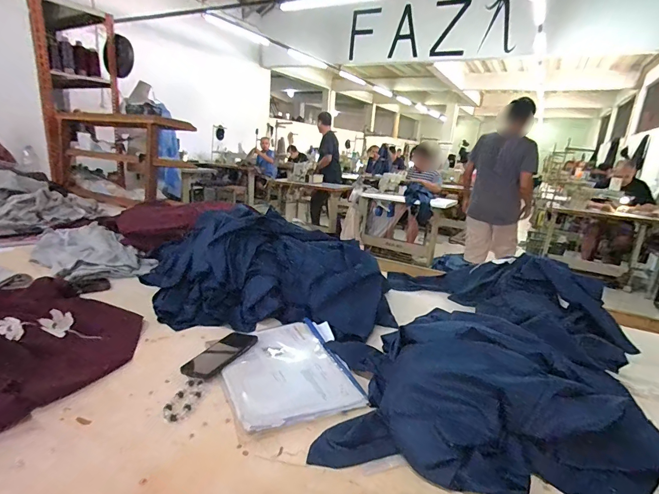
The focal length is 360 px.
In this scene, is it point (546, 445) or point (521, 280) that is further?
point (521, 280)

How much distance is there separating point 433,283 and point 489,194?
5.252 feet

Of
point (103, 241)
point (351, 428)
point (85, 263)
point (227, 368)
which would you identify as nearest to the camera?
point (351, 428)

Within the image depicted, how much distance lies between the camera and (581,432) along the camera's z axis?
1.772 feet

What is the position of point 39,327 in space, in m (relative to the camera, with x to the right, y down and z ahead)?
(-0.590, 0.165, 0.741)

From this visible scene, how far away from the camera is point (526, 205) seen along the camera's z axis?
2523mm

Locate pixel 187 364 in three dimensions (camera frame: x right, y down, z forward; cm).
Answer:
(-28.5, 23.6, 72.9)

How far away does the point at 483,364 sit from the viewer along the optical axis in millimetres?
591

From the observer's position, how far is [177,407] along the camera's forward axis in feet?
2.025

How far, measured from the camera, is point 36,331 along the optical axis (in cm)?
73.9

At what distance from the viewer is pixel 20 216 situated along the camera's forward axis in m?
1.565

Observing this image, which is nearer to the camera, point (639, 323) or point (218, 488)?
point (218, 488)

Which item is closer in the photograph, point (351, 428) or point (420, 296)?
point (351, 428)

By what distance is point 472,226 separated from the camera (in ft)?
8.969

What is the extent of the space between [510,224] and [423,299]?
1.796 metres

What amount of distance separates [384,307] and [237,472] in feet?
2.076

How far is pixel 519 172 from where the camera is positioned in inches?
93.61

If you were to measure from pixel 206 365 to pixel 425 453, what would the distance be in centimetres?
43.9

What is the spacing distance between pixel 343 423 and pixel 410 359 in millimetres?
154

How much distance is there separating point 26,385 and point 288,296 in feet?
1.755

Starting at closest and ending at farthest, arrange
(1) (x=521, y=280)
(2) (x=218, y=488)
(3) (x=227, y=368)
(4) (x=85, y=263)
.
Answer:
1. (2) (x=218, y=488)
2. (3) (x=227, y=368)
3. (1) (x=521, y=280)
4. (4) (x=85, y=263)

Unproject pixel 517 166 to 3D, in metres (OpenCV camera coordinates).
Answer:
(1.211, -0.519, 2.346)

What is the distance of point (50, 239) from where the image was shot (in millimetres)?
1304
